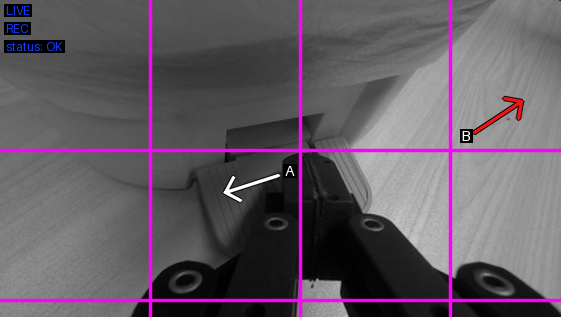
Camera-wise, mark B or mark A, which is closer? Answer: Of mark B and mark A, the lower depth value goes to mark A.
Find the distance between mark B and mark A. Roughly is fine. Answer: The direct distance between mark B and mark A works out to 24 cm.
